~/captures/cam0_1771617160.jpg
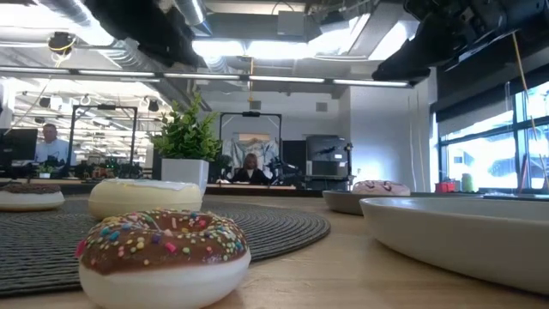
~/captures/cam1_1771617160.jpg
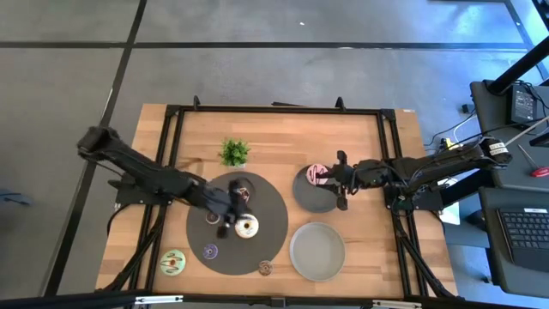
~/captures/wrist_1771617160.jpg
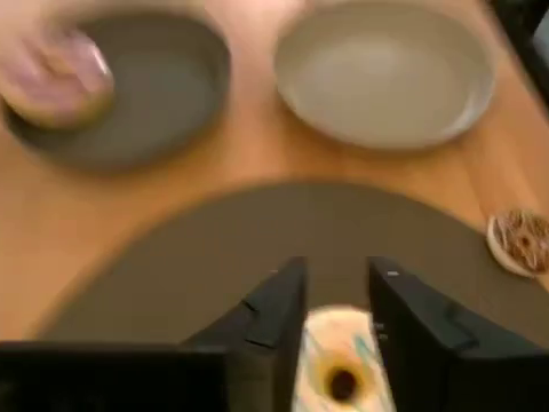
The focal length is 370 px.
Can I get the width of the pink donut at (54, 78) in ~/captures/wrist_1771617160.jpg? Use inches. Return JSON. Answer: {"result_in": 3.4}
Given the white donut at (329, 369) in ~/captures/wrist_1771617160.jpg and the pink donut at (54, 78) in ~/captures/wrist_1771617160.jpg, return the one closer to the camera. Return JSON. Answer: {"result": "white donut"}
